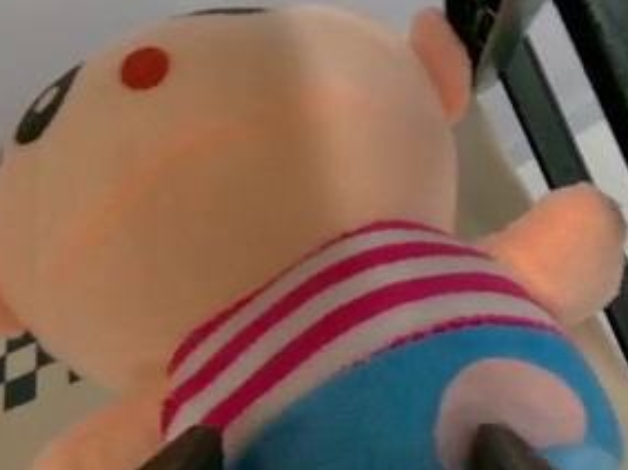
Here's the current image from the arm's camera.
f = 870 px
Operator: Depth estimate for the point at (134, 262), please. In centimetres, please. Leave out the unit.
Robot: 16.2
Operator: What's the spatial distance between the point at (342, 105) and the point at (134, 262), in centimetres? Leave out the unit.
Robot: 4.8
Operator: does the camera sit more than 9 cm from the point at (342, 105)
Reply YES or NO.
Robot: YES.
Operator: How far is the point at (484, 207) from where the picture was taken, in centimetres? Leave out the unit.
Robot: 25.1
